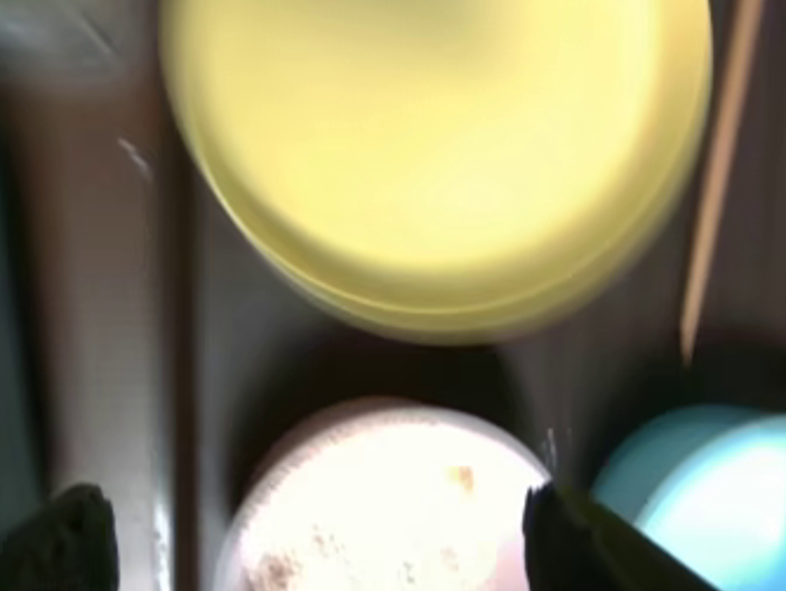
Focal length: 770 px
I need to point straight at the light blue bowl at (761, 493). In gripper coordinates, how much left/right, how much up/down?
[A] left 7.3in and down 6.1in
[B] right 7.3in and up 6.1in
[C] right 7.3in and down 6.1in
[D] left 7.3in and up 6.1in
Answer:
C
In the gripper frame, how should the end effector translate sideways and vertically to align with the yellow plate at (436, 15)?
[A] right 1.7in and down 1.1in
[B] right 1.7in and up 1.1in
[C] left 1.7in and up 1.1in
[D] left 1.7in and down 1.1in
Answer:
B
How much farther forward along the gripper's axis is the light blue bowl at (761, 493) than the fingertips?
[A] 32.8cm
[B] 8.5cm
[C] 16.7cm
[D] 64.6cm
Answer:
C
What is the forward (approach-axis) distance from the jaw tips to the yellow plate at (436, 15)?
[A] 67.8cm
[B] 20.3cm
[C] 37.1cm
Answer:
B
